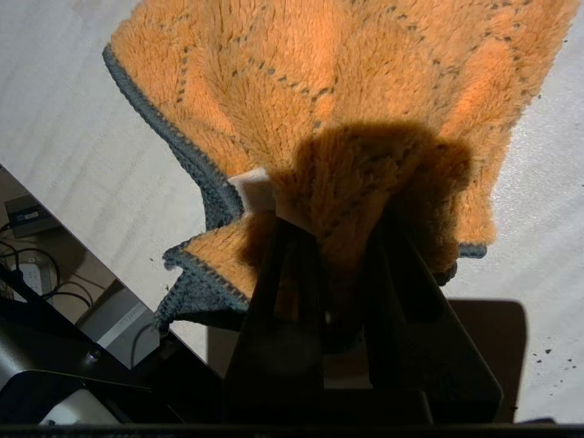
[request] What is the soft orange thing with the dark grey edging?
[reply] A cleaning cloth
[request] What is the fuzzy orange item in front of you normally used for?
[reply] Wiping and cleaning surfaces
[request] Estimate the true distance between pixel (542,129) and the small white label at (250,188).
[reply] 10.4 centimetres
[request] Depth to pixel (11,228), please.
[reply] 102.4 centimetres
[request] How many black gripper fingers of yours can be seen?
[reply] Two of my black gripper fingers can be seen.
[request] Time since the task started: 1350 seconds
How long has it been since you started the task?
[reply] It has been 1350 seconds since I started the task.
